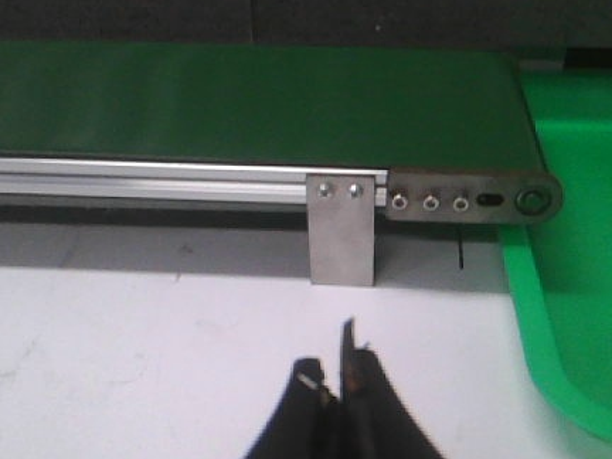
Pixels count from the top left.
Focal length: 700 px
Could you work out the distance between the spot at column 421, row 322 and the spot at column 327, row 143 in cm? Round it. Digits only.
10
how far away is the spot at column 476, row 98 from the camera in this shot
[cm] Round it. Digits only.
39
I'd like the distance from the camera to the spot at column 444, row 312. [cm] Round it. Digits only.
35
Is it the spot at column 394, row 411 or the spot at column 276, row 104 that's closer to the camera?
spot at column 394, row 411
What is the distance between the camera and the spot at column 327, row 143 in cm? Round it. Digits only.
35
Tell me the distance between the camera and the spot at column 421, row 322. [cm] Round it. Digits only.
35
Please report the distance between the lens and the spot at column 329, row 126. [cm] Round it. Digits only.
37
